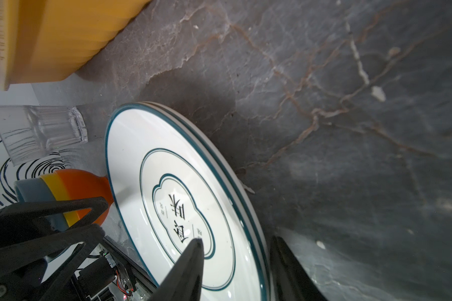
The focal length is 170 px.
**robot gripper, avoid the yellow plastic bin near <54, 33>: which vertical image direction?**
Down

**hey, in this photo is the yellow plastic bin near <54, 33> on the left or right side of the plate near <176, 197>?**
Left

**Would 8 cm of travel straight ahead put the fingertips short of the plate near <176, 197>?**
No

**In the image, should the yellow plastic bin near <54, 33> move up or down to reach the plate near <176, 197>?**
Down

